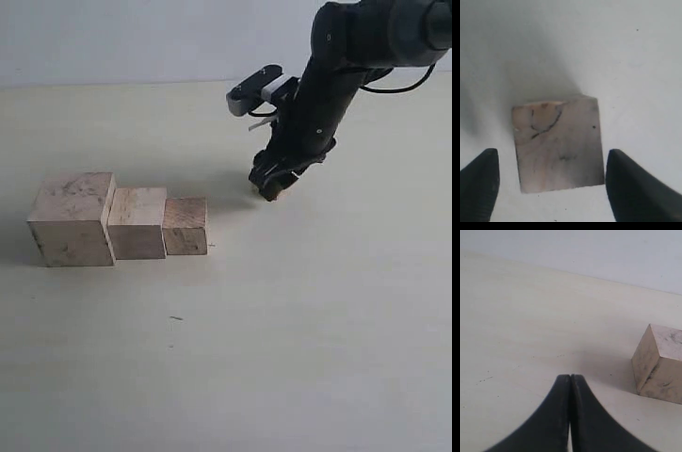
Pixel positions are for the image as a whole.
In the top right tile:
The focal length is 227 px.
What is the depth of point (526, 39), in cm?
13.1
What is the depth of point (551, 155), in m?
0.102
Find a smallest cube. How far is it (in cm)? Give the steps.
Position in the image: (558, 148)
Opposite edges: (553, 101), (564, 188)
Span in the image = √((564 − 553)² + (188 − 101)²) = 88 px
Physical span ≈ 4.0 cm
Depth = focal length × physical span ÷ span in the image = 227 × 4.0 ÷ 88 = 10.3 cm
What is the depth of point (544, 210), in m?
0.143
